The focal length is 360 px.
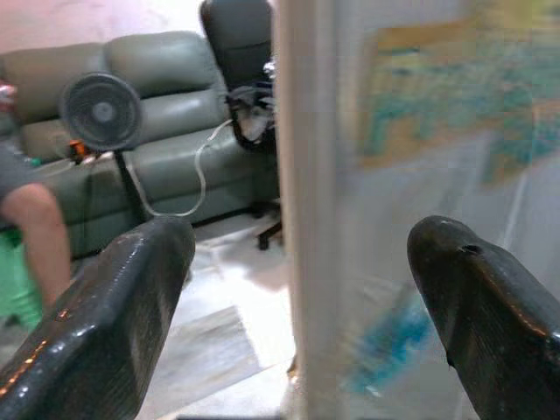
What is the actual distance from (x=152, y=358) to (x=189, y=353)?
101.5cm

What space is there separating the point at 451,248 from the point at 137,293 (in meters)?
0.066

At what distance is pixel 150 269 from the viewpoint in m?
0.072

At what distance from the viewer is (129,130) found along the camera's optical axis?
110.2cm

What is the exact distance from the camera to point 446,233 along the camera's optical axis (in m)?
0.086

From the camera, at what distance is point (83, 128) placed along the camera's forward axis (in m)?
1.065

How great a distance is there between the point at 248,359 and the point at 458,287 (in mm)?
988

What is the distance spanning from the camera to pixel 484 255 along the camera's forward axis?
72mm

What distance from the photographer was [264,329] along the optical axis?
1.045 m

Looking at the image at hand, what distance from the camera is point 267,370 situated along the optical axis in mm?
946

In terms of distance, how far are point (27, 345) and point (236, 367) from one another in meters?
0.988

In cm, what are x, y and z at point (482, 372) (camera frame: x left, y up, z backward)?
(-3.9, -3.2, -6.9)

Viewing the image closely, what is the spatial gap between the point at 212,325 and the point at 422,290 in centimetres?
105.1

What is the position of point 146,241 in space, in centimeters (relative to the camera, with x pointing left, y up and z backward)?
(2.9, -0.7, -7.6)

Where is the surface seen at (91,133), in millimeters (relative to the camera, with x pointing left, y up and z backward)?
(575, 227, -1077)

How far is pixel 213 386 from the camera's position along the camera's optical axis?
91.7 centimetres

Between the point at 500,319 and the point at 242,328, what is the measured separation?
1052 mm

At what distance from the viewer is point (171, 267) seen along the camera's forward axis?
8.4cm
